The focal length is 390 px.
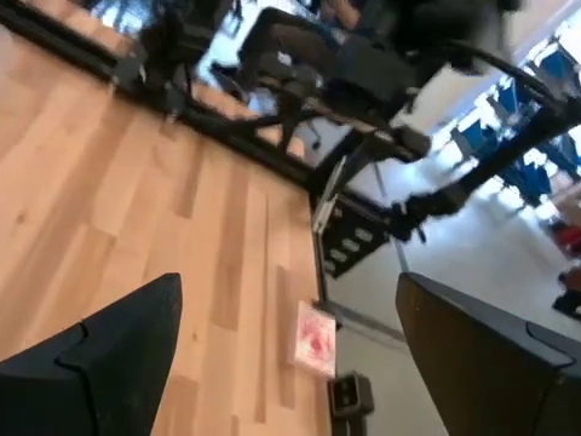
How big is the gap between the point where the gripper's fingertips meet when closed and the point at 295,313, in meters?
0.467

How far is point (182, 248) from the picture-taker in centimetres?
51.8

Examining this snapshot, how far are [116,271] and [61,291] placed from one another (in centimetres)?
6.5

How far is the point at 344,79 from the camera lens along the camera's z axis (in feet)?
1.135

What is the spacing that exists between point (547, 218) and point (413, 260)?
3.085 meters

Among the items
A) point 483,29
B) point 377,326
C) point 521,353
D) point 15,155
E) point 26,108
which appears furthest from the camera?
point 377,326

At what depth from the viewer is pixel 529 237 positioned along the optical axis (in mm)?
4942

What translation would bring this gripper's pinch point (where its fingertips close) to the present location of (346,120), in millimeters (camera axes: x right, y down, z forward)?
(52, -115, 277)

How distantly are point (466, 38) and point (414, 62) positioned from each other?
0.151 feet

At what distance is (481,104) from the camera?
176.80 inches

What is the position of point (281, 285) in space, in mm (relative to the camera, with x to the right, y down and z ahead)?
(-15, 102, 594)

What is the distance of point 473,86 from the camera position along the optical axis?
423.6 cm

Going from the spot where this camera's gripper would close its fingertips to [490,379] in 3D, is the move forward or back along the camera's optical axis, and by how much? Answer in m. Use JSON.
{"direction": "back", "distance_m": 0.036}

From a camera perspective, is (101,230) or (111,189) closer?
(101,230)

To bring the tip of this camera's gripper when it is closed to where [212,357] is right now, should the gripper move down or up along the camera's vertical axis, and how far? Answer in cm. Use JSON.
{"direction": "down", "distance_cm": 14.2}

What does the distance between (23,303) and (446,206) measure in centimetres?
75.8

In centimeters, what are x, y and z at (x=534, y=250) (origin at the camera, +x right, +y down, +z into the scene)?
(280.2, 37.2, 471.1)

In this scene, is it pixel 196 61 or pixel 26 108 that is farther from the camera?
pixel 196 61

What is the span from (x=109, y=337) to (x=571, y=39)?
533.6 centimetres

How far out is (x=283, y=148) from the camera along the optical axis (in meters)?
0.424

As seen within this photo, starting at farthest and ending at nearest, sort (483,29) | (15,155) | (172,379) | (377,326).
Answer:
(377,326) > (15,155) > (172,379) > (483,29)

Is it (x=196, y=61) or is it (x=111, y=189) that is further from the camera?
(x=196, y=61)

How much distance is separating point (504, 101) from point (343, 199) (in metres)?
4.320

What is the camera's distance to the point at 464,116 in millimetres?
4600

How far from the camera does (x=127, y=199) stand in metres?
0.514

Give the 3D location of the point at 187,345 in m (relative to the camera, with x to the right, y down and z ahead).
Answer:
(-0.118, 0.145, 0.435)

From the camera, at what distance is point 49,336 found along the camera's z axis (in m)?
0.352
